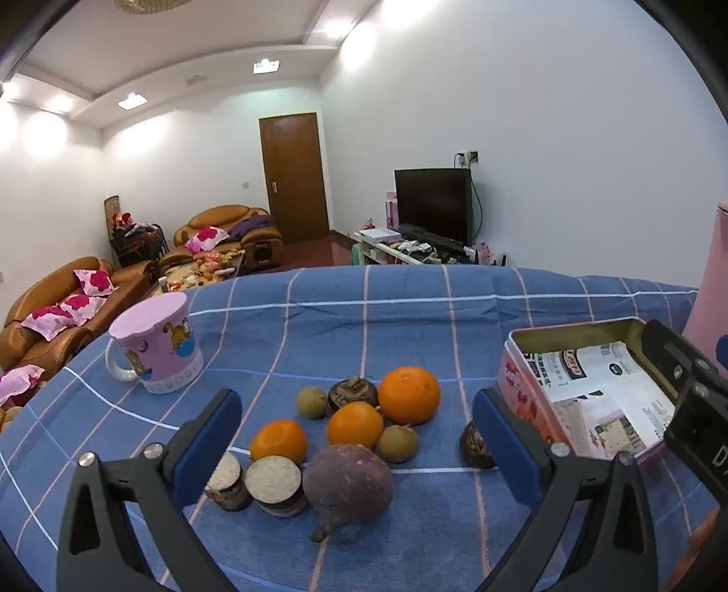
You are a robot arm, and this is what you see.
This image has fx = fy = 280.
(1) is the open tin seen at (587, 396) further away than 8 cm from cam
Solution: yep
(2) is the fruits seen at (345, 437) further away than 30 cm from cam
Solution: nope
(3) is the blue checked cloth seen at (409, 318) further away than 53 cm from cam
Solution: nope
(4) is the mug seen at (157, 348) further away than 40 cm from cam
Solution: nope
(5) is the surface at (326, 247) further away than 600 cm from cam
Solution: nope
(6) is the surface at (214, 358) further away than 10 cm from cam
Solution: yep
